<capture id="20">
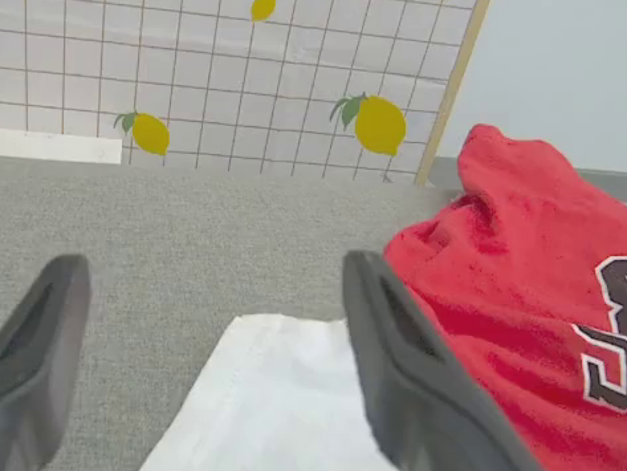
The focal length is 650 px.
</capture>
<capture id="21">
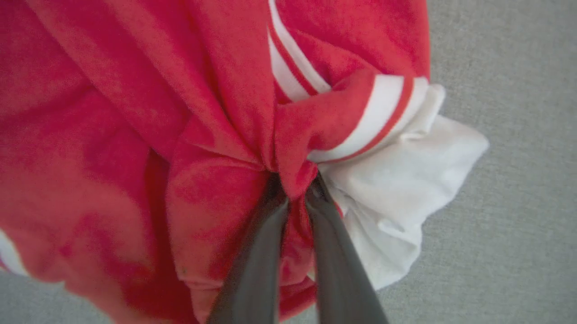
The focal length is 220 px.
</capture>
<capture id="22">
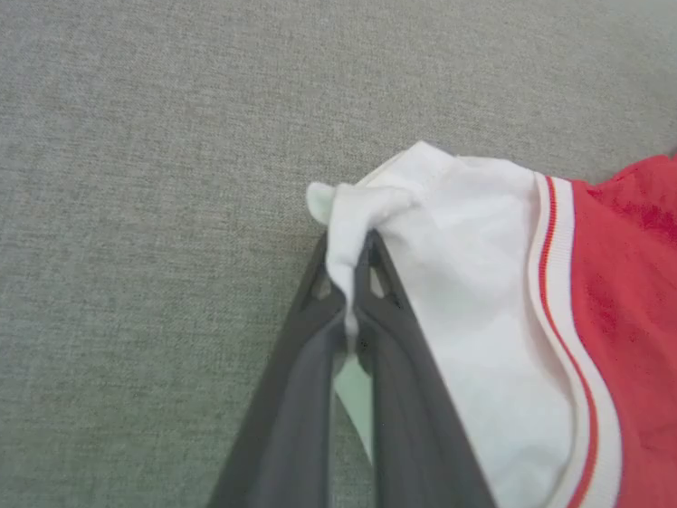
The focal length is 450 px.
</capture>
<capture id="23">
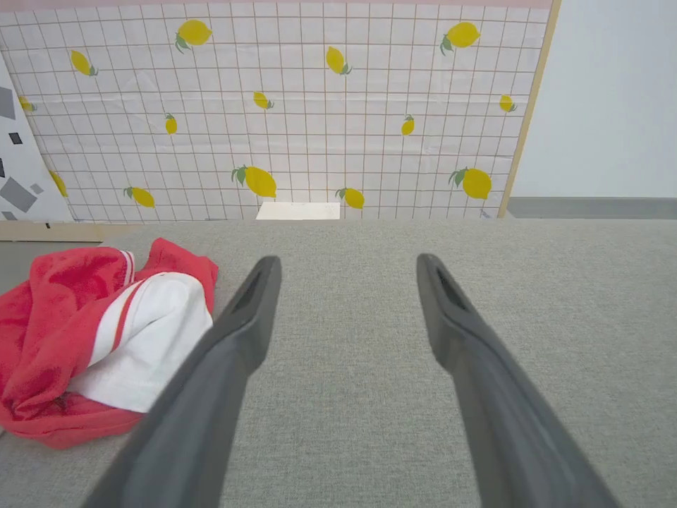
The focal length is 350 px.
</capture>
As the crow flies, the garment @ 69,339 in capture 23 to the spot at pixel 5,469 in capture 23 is 0.09 m.
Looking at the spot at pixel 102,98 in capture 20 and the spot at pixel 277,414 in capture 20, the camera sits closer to the spot at pixel 277,414 in capture 20.
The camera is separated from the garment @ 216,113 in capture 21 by 0.09 m.
